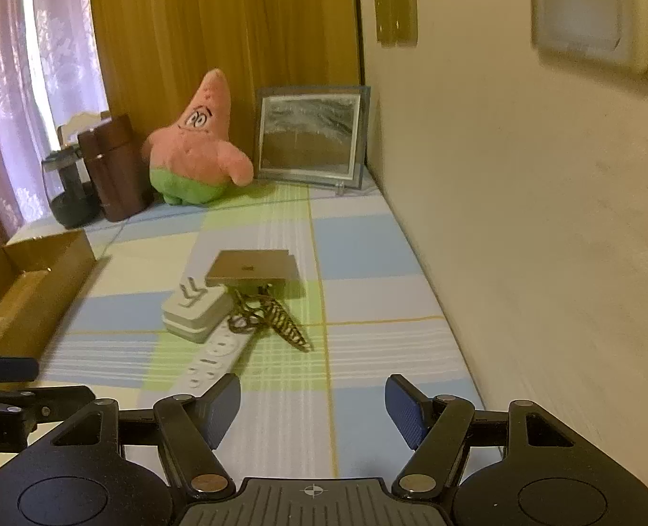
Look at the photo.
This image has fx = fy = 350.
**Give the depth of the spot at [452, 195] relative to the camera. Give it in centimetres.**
30.1

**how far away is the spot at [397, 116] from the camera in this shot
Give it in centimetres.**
44.3

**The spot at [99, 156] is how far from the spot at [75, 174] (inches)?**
3.8

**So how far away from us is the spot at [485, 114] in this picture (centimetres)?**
21.8

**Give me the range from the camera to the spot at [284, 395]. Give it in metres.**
0.270

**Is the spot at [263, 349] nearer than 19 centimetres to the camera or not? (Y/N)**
N

